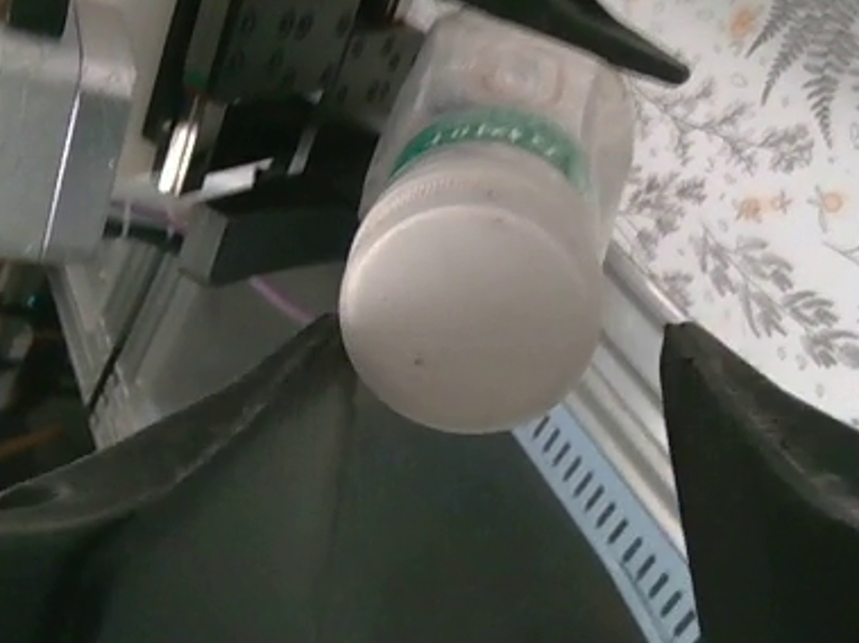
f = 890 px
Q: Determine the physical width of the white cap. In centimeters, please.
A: 3.8 cm
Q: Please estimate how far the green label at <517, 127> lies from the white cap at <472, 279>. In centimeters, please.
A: 5.1 cm
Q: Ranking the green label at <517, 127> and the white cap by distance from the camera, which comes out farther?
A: the green label
